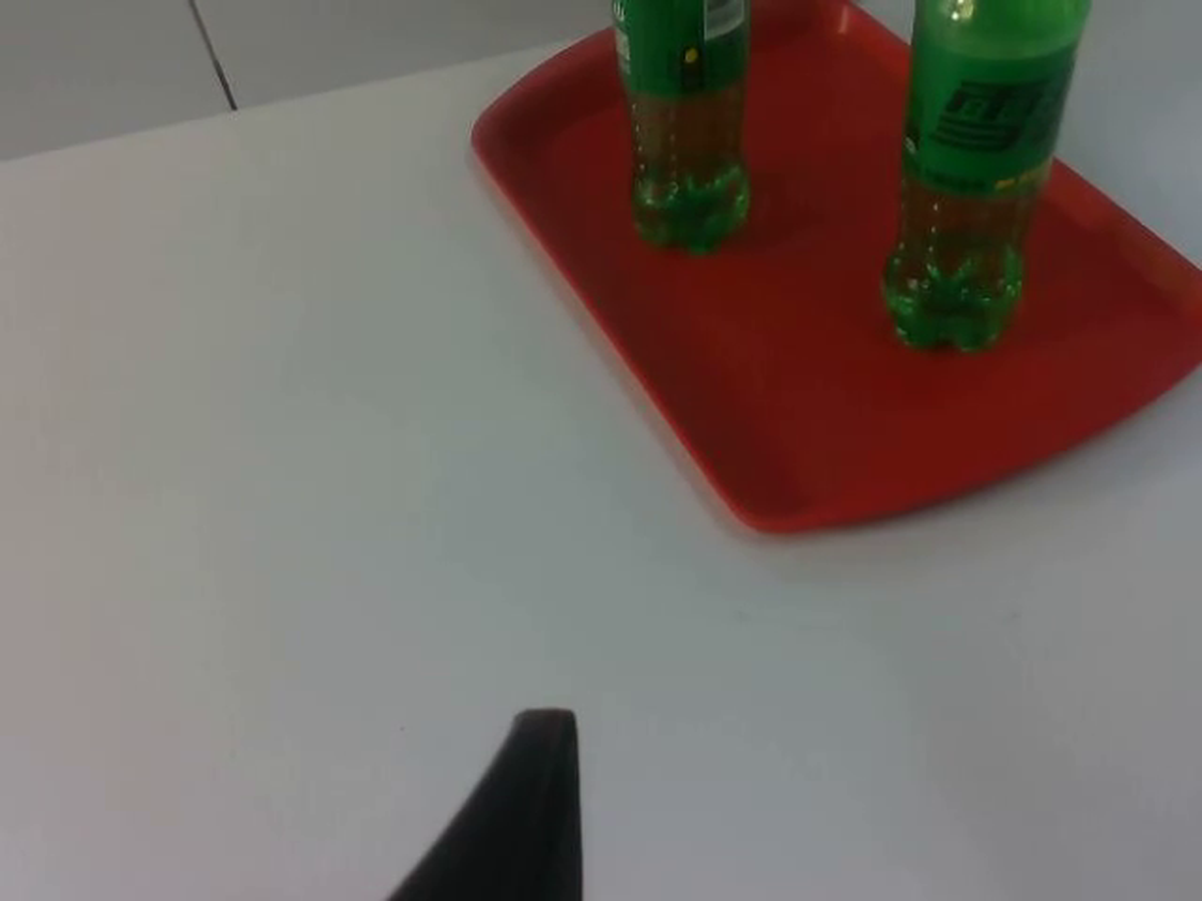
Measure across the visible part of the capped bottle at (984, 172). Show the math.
Actual span: about 5.5 cm
Edge pixels: (903, 163), (1045, 179)
Apparent span = sqrt((1045 - 903)^2 + (179 - 163)^2) = 143 px
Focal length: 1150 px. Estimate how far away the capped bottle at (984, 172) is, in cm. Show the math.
Distance from the camera = focal length * actual span / apparent span = 1150 * 5.5 / 143 = 44.2 cm
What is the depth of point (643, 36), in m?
0.494
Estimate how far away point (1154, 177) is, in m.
0.606
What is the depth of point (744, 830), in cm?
40.2
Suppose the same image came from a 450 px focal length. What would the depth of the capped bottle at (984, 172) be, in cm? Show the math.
Distance from the camera = focal length * actual span / apparent span = 450 * 5.5 / 143 = 17.3 cm
